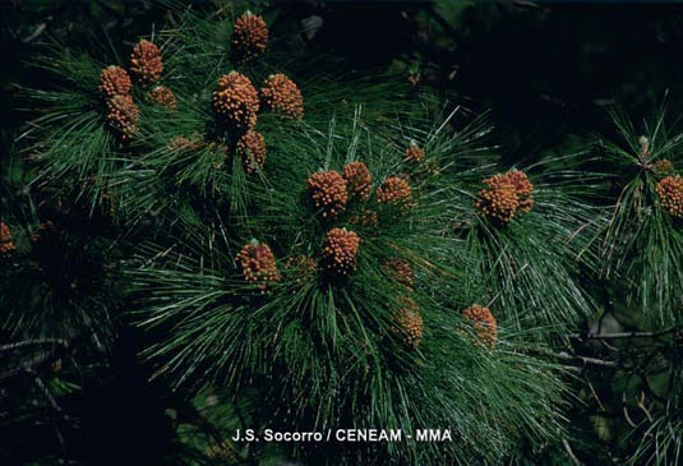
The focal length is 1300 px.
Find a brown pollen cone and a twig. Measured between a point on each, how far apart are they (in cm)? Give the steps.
Brown pollen cone: at (236, 101), depth ≈ 135.8 cm
Twig: at (622, 335), depth ≈ 169.2 cm
Offset in the image plane ≈ 54.8 cm
Depth offset = 169.2 - 135.8 = 33.4 cm
Straight-line distance = sqrt(offset in the image plane^2 + depth offset^2) = sqrt(54.8^2 + 33.4^2) = 64.2 cm
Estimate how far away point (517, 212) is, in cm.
152.0
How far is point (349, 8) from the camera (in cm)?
188.2
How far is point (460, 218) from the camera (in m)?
1.513
